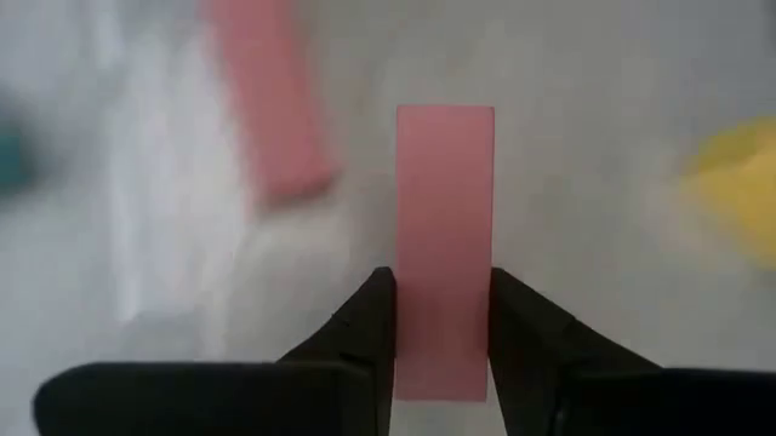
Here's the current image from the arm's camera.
1. Viewing this photo upside down, on which side of the yellow block at column 731, row 181 does the pink block at column 445, row 132 appear: left or right?
1) right 2) left
1)
2. From the camera's view, is the claim 'the yellow block at column 731, row 181 is not right of the pink block at column 445, row 132' mistaken?
1) yes 2) no
1)
3. Suppose scene points in front of the lens get negative z values. Which object's z is the minimum of the two, the pink block at column 445, row 132 or the yellow block at column 731, row 181?
1) the pink block 2) the yellow block
2)
4. If a ripple spread out evenly in all directions from the camera, which object would it pass second, the yellow block at column 731, row 181 or the pink block at column 445, row 132?
1) the pink block 2) the yellow block
2)
